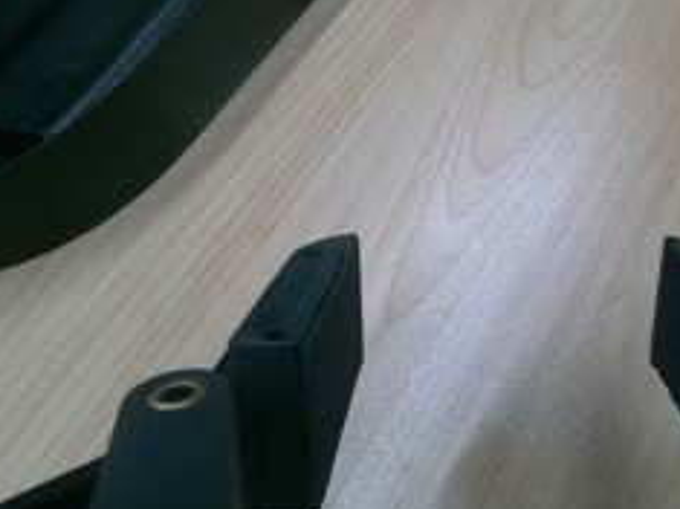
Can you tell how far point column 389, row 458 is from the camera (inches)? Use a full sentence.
From where the picture was taken, point column 389, row 458 is about 5.1 inches away.
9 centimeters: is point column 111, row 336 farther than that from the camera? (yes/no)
yes
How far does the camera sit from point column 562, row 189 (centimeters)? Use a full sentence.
Relative to the camera, point column 562, row 189 sits at a depth of 14.6 centimeters.
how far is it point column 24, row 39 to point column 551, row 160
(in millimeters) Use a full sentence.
A string stretched from point column 24, row 39 to point column 551, row 160 would measure 188 millimeters.
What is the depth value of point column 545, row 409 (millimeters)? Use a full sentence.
The depth of point column 545, row 409 is 121 millimeters.
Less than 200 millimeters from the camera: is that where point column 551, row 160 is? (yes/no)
yes
